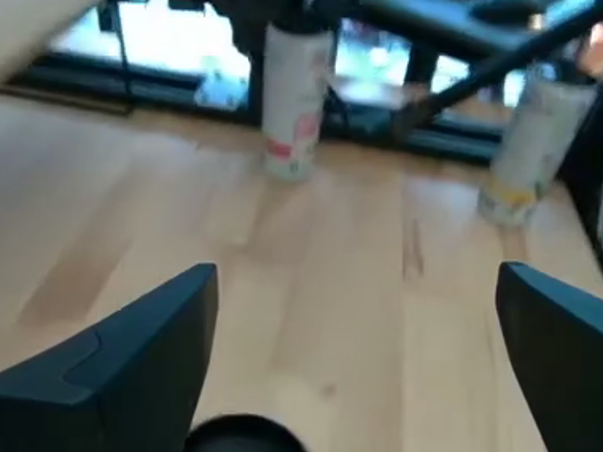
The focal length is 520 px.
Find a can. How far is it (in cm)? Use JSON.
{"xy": [296, 53], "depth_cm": 43.3}
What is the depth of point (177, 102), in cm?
59.8
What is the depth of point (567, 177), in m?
0.59
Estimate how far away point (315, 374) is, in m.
0.36
